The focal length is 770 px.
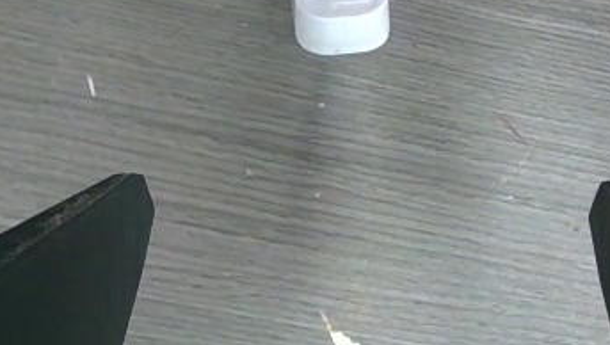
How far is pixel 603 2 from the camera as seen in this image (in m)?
0.25

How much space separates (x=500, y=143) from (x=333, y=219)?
0.205 feet

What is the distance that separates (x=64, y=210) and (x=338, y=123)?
14.1cm

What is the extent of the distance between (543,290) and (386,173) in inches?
2.73

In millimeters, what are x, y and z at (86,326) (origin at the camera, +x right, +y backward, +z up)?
(-34, -126, -24)

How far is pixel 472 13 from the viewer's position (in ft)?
0.83

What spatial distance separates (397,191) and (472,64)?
1.96 inches

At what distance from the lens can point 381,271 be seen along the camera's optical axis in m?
0.26

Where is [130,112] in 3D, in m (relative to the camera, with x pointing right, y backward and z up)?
(-0.056, -0.257, 0.020)

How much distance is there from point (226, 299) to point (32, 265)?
0.16 m

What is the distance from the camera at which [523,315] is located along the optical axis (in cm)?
26.7

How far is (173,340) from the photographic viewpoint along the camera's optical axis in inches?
10.52

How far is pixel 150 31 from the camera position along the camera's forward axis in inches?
9.97

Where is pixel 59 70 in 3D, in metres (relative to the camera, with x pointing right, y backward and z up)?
(-0.079, -0.255, 0.034)

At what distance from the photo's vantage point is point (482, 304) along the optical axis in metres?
0.27

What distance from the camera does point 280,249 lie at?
26.3 cm

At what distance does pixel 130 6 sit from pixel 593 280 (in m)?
0.18

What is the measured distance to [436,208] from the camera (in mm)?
262
